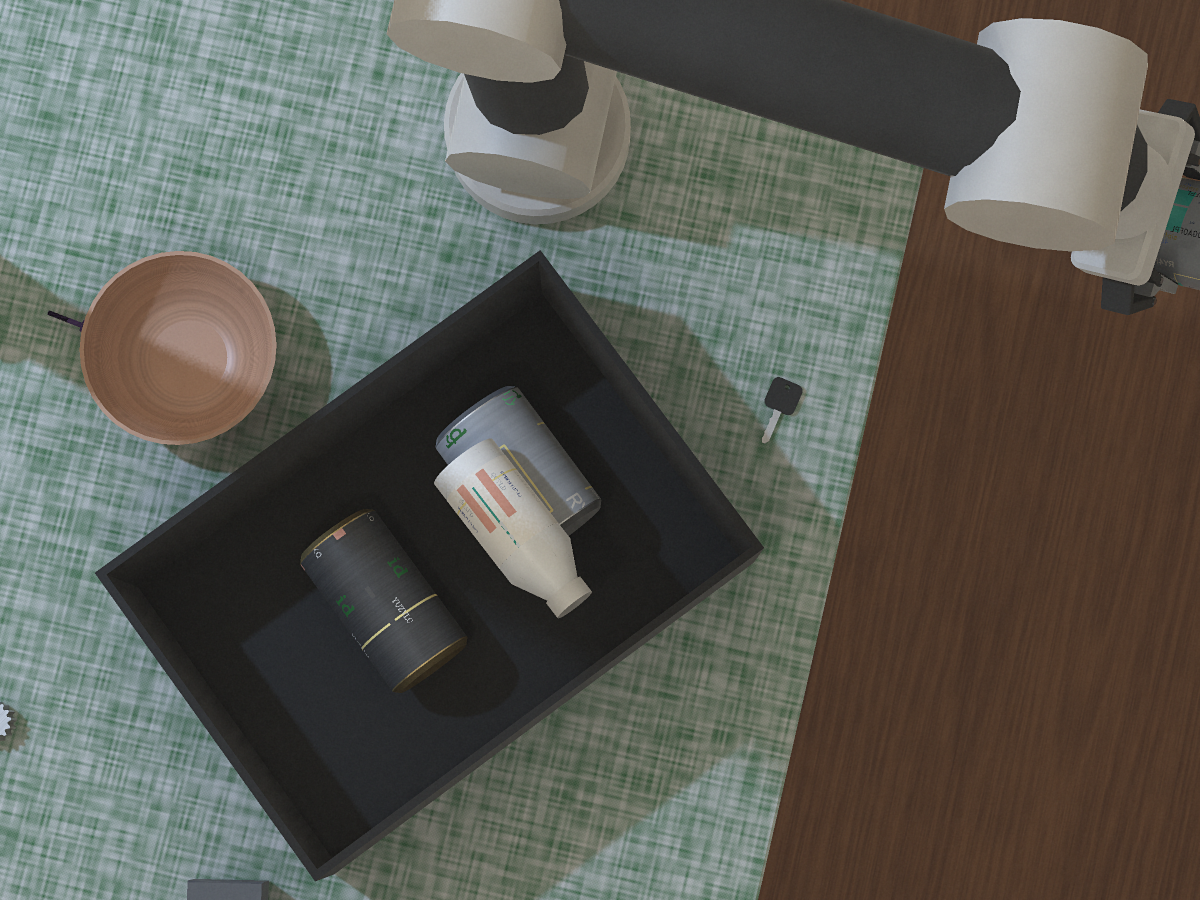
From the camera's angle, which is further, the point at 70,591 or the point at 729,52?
the point at 70,591

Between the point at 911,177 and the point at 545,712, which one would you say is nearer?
the point at 545,712

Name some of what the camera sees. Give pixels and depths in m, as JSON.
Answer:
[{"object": "bottle", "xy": [513, 526], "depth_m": 1.680}, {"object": "bowl", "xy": [178, 347], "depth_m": 1.820}]

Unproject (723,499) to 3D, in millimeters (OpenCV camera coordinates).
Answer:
(85, 34, 1689)

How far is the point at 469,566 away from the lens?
180.0 centimetres

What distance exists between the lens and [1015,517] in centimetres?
275.1

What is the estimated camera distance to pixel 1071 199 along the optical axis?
1.453 meters

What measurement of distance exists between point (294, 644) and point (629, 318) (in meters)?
0.345

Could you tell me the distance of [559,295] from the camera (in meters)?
1.733

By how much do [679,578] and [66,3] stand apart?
0.637 metres

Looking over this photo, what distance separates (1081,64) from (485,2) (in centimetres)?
35.9

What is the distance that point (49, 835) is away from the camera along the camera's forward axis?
5.831 ft

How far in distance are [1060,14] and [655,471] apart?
124.4 centimetres

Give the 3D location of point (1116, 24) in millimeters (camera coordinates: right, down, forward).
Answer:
(596, -491, 2826)

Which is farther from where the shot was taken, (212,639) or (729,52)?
(212,639)

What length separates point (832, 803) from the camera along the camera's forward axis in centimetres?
271.0

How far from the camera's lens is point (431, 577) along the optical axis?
1.799 metres

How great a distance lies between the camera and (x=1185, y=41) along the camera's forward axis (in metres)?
2.824
